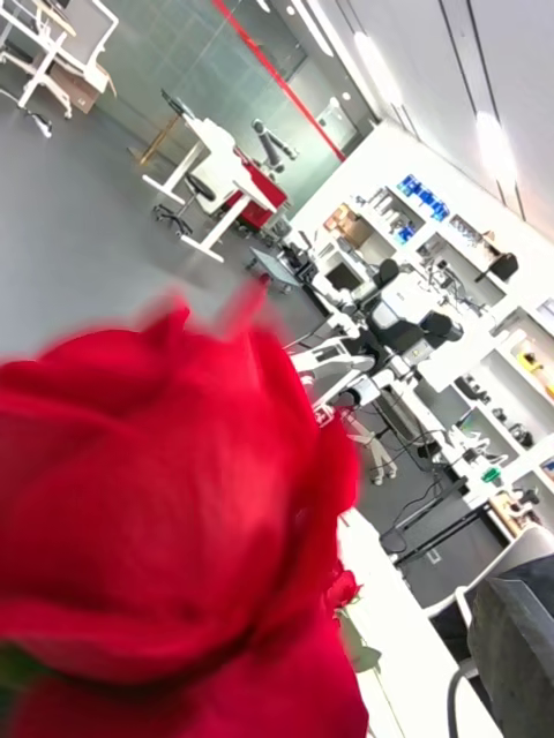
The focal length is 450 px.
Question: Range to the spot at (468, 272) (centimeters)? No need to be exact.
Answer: The spot at (468, 272) sits about 559 centimeters away.

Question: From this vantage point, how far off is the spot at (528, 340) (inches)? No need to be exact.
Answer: Roughly 203 inches.

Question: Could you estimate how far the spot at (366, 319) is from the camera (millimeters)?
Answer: Close to 2283 millimeters.

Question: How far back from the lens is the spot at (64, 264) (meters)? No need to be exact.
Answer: The depth is 2.56 meters.

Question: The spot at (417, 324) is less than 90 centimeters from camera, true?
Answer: no

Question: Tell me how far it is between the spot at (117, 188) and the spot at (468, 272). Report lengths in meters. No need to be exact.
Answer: 4.13 meters

